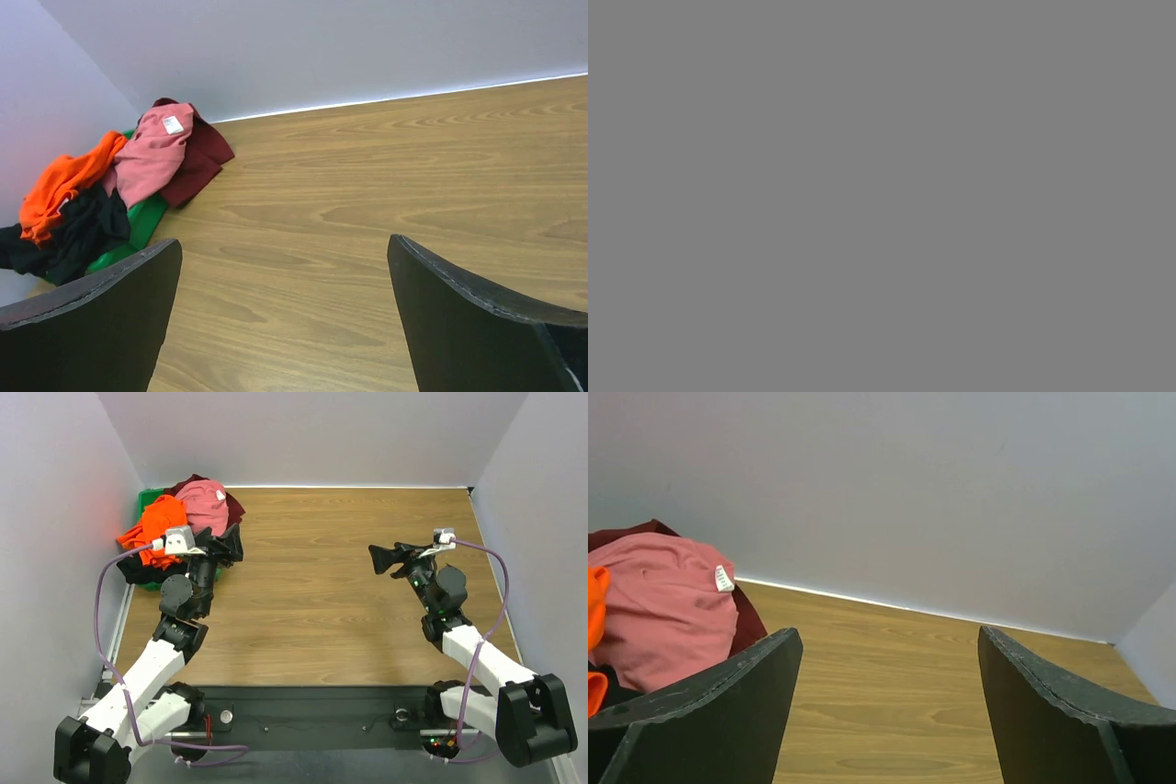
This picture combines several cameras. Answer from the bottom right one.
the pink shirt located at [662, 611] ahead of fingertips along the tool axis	5.9 in
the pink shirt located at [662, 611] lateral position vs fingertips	left: 9.3 in
